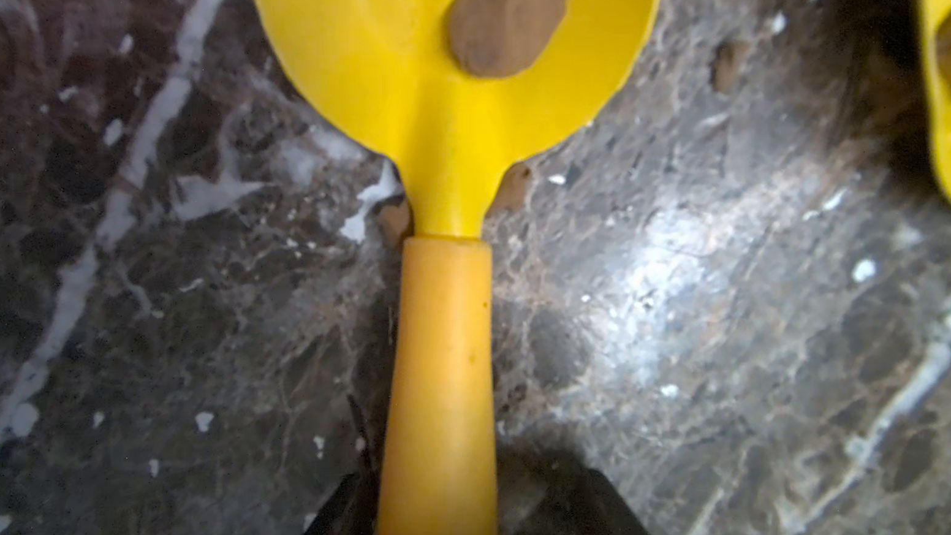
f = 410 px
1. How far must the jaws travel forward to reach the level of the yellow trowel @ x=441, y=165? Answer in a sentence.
The along-axis distance from the fingertips to the yellow trowel @ x=441, y=165 works out to 0.012 m.
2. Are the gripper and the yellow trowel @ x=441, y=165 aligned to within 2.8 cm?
no
